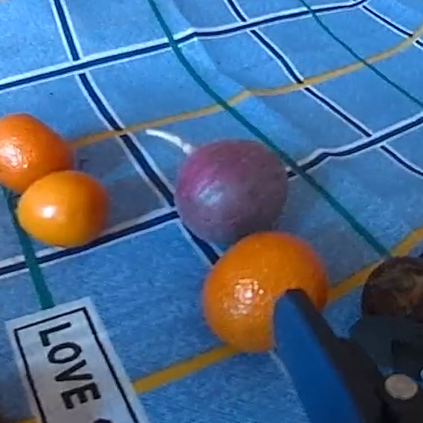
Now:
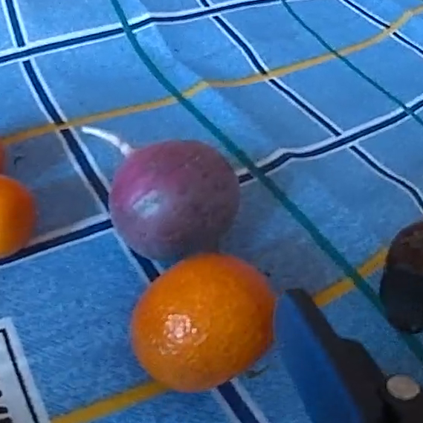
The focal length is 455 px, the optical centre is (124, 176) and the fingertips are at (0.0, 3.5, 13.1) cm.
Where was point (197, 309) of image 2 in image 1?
[264, 273]
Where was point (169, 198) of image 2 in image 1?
[231, 187]
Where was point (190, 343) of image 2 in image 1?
[257, 303]
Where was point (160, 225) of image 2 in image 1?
[224, 211]
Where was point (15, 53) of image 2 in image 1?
[71, 66]
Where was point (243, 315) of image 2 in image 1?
[302, 280]
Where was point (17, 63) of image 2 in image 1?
[73, 76]
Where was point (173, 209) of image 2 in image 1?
[235, 196]
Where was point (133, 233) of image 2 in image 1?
[198, 219]
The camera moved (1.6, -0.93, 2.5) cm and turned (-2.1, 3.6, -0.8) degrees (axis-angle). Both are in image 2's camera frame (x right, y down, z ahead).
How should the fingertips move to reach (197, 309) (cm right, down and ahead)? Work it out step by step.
Same point in image 1: (264, 273)
Lens distortion: small
Corrected for the turn = (264, 273) rotated by (2.1, -3.6, 0.8) degrees = (231, 256)
Parallax in y = 256 - 309 = -53 px
Pixels from centre = 256 - 176 = 80 px
Depth = (focal length · move down - pixels from centre · move ahead) / parallax = (455 · (-0.93) - 80 · 2.5) / (-53) = (-423.15 - 200) / (-53) = -623.15 / (-53) = 11.8 cm
Right of the camera ≈ 2.0 cm
Down from the camera ≈ 3.6 cm
Offset = (right, down, depth) - fingertips = (2.0, 3.6, 11.8) - (0.0, 3.5, 13.1) = (2.0, 0.1, -1.3) cm
Between the fingers? yes
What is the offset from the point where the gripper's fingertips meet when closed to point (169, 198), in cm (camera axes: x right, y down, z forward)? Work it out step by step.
Same point in image 1: (231, 187)
Lens distortion: too large to triangulate
Depth ≈ 16.0 cm
Right of the camera = (x - centre x) · depth / focal length = (169 - 124) · 16.0 / 455 = 1.6 cm
Down from the camera = (y - centre y) · depth / focal length = (198 - 176) · 16.0 / 455 = 0.8 cm
Offset = (right, down, depth) - fingertips = (1.6, 0.8, 16.0) - (0.0, 3.5, 13.1) = (1.6, -2.7, 2.9) cm
Between the fingers? no
